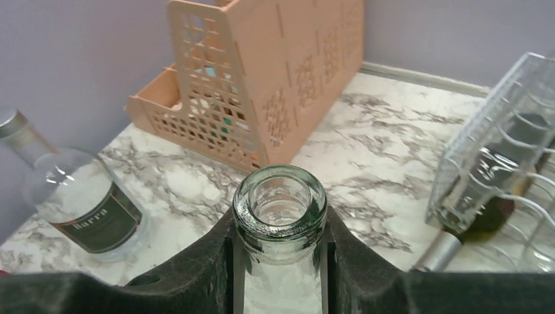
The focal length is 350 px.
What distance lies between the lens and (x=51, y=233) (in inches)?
21.47

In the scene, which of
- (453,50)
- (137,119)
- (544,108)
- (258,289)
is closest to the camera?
(258,289)

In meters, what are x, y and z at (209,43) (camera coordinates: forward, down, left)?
(0.392, -0.123, 0.074)

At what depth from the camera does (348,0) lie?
549 millimetres

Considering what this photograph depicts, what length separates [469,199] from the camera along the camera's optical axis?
0.314m

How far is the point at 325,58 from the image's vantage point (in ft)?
1.794

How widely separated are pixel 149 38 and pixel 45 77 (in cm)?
21.5

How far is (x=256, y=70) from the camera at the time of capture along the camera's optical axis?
406 millimetres

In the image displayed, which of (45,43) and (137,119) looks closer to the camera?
(45,43)

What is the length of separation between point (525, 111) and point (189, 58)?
0.379 meters

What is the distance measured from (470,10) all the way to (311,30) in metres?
0.267

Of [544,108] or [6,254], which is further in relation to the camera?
[6,254]

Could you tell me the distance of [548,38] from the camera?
50.7 centimetres

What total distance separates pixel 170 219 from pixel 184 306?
1.598 feet

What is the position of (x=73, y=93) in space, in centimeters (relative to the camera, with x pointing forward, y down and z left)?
(62.1, -10.8, 34.6)

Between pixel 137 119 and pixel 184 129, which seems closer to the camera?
pixel 184 129

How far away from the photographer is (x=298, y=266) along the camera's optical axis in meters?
0.121

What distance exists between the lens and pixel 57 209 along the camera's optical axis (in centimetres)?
40.2

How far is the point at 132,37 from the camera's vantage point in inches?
27.24

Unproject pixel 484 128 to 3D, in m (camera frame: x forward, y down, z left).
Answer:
(0.350, -0.029, -0.214)

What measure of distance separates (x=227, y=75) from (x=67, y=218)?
0.243m

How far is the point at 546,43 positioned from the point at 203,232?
584 millimetres

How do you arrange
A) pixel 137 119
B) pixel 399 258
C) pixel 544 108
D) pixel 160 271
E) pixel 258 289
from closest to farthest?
pixel 160 271 < pixel 258 289 < pixel 544 108 < pixel 399 258 < pixel 137 119
